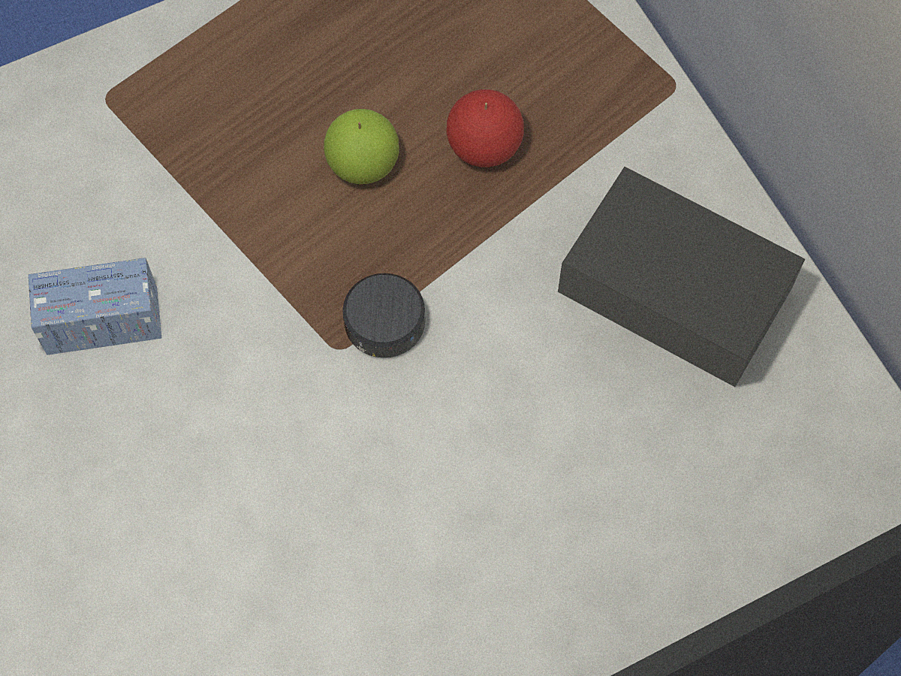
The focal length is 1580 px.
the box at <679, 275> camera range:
1.6 m
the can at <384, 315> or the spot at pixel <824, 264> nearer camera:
The can at <384, 315>
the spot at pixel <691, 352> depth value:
1.6 m
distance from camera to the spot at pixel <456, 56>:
1.8 m
